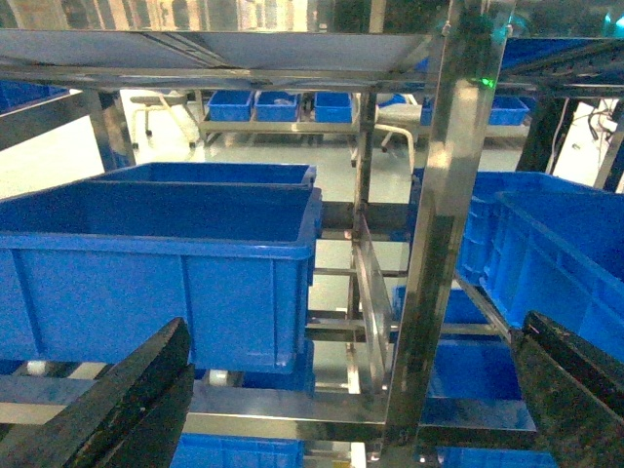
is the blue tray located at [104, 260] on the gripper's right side No.
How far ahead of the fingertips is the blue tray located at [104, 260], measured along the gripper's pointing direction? 294 mm.
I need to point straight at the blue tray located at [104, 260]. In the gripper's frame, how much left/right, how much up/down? Left: 247 mm; down: 172 mm.
